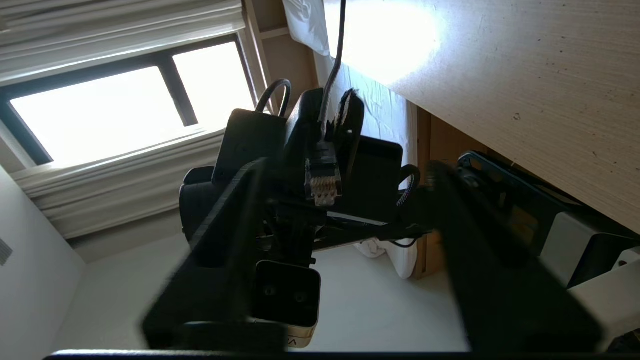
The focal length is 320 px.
Relative to the camera, the spot at x=619, y=322 sits at a depth of 1.0 ft.
The image puts the spot at x=32, y=262 at a depth of 7.1 ft.
For the spot at x=158, y=80 versus the spot at x=408, y=289, closer to the camera is the spot at x=408, y=289.
The z-distance from the camera to the spot at x=364, y=187 is 0.6 ft.
The camera sees the spot at x=83, y=174 at a depth of 7.8 ft.
The spot at x=87, y=191 sits 8.0 ft from the camera.
Measured in 3D, the distance from the spot at x=87, y=191 to the spot at x=158, y=80 is 3.3 ft.
